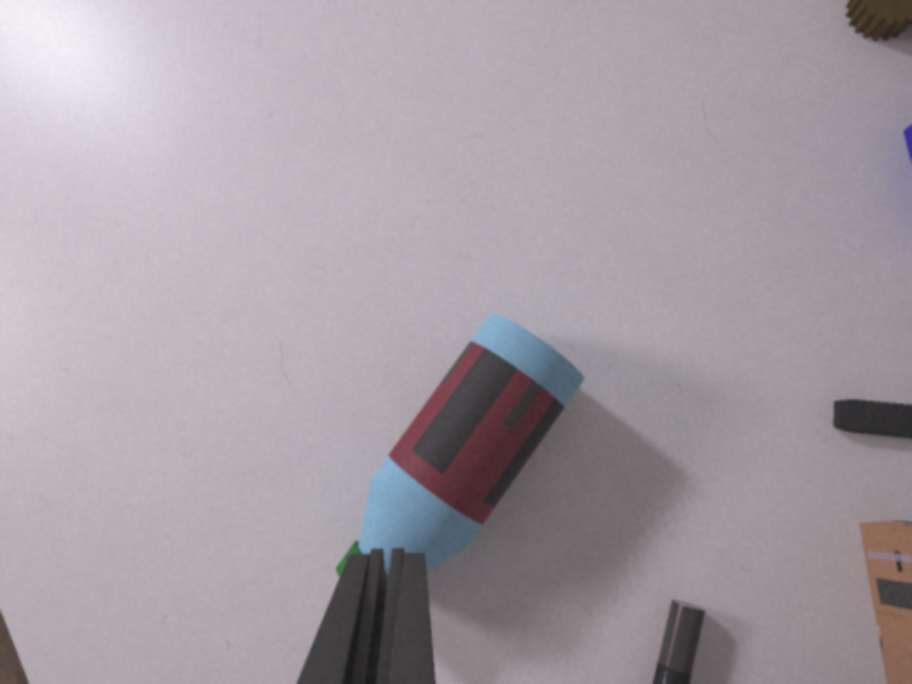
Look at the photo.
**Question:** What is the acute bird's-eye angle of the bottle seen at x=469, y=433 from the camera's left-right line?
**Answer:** Roughly 54°

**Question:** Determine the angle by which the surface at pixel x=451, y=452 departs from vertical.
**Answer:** Roughly 87°

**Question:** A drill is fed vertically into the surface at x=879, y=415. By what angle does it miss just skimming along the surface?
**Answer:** Roughly 90°

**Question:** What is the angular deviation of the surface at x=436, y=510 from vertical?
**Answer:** Roughly 73°

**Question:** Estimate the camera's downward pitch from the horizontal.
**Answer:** Roughly 79°

